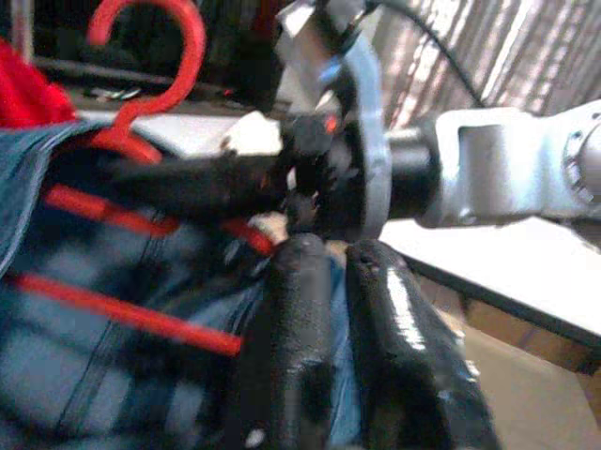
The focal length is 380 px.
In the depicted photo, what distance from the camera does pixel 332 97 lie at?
0.181 m

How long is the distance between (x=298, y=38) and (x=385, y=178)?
7.0cm

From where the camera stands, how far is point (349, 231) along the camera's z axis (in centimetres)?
17.3

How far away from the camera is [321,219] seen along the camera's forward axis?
17.0 centimetres

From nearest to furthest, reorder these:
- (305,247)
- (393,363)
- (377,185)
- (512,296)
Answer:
(393,363) → (305,247) → (377,185) → (512,296)

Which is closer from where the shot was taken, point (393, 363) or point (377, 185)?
point (393, 363)

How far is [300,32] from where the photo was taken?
0.528 feet

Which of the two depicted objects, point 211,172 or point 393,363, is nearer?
point 393,363

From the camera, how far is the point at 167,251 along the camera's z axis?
23.3 centimetres

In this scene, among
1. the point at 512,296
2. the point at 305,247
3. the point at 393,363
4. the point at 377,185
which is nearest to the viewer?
the point at 393,363

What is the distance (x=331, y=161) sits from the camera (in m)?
0.162

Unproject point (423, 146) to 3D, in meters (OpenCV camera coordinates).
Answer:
(0.058, -0.038, 0.186)

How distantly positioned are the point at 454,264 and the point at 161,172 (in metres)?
0.426

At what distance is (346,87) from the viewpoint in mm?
166

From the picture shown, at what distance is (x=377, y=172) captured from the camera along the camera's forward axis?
160 mm

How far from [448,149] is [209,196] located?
4.47 inches

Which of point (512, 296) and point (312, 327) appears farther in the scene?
point (512, 296)

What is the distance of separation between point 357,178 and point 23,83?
1.463ft

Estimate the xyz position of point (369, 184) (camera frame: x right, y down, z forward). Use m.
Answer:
(0.027, -0.017, 0.160)

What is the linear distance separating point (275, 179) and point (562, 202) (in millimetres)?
142

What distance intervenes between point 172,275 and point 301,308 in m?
0.184

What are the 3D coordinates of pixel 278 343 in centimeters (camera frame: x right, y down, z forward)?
(-0.4, 1.9, 6.1)

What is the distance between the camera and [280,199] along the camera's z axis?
0.549ft
